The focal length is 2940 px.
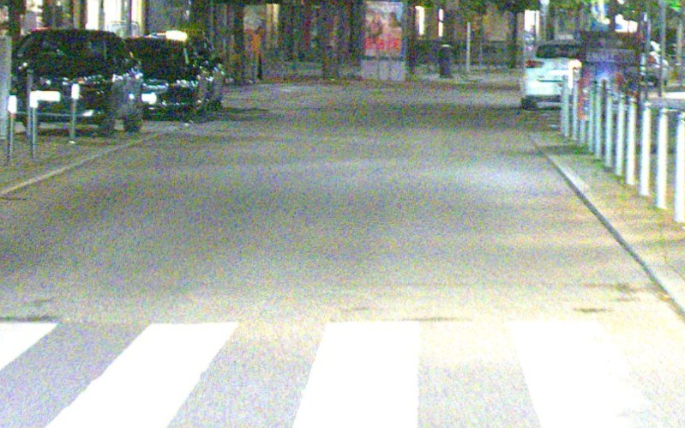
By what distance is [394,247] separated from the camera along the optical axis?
2258cm

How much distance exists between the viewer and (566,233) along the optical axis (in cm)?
2406

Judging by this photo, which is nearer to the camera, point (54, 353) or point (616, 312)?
point (54, 353)

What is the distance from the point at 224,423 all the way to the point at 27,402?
1.27m

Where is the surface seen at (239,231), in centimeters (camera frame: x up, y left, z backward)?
(-14, 84, -2421)

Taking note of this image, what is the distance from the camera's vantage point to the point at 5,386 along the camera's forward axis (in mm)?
13654

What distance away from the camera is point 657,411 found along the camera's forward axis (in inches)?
496

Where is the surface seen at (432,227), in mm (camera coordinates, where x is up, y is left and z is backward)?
(-112, -749, -24405)

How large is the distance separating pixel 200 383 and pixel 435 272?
20.4 feet

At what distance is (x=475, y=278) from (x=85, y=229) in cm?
531

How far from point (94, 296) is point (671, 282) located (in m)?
3.75

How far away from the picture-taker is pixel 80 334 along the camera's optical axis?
16.3 metres

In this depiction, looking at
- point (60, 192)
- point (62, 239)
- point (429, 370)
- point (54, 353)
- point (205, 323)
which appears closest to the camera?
point (429, 370)

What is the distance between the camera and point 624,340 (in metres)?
15.6

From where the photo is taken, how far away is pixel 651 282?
754 inches

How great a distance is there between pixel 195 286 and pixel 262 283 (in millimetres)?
433

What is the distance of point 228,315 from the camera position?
56.8ft

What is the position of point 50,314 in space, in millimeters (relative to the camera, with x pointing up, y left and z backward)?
(-584, 1710, -17380)

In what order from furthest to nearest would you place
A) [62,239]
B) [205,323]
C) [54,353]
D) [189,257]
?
[62,239]
[189,257]
[205,323]
[54,353]

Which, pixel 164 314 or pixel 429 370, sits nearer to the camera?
pixel 429 370

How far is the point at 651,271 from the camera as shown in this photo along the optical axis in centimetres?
2012

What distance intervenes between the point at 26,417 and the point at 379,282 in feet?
22.6
